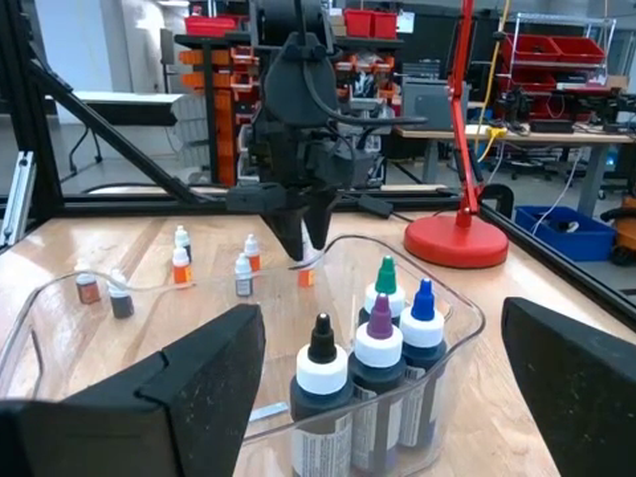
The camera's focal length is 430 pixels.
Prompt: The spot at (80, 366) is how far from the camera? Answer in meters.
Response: 0.367 m.

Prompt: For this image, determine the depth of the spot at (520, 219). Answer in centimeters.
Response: 266.2 cm.

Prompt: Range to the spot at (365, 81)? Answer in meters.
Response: 2.149 m.

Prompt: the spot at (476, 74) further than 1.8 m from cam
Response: Yep.

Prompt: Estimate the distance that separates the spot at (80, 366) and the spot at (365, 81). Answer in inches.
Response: 80.5 in.

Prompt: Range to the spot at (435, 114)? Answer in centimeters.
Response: 224.3 cm.

